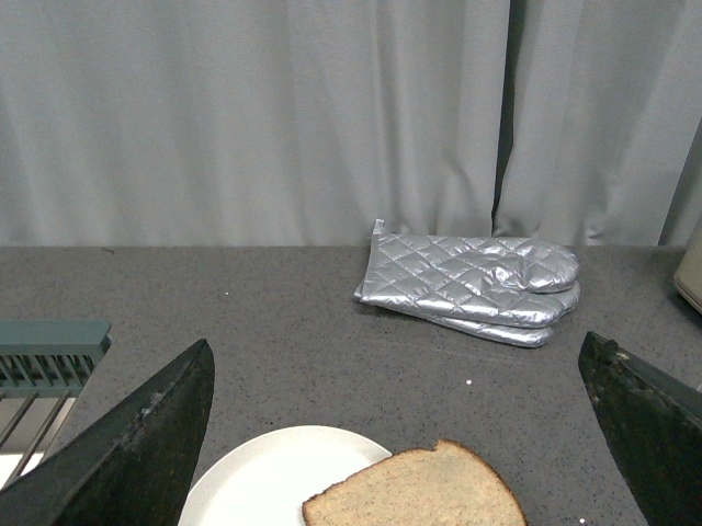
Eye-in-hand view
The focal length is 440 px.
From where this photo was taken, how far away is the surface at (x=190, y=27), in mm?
489 millimeters
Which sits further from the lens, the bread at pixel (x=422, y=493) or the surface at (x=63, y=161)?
the surface at (x=63, y=161)
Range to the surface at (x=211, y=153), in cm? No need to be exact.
57 centimeters
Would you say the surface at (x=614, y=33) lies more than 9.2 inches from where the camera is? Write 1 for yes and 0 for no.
1
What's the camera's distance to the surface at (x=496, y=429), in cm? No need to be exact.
39 centimeters
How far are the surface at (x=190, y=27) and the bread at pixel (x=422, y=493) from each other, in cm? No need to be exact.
52 centimeters
